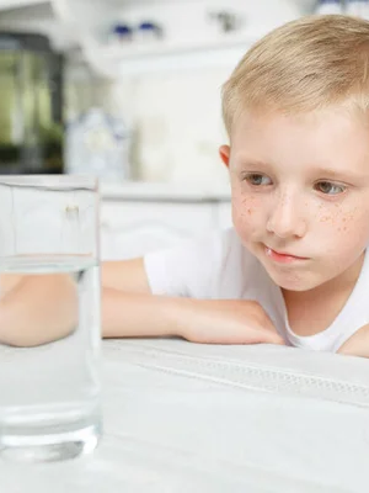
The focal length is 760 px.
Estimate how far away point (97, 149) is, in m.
2.711
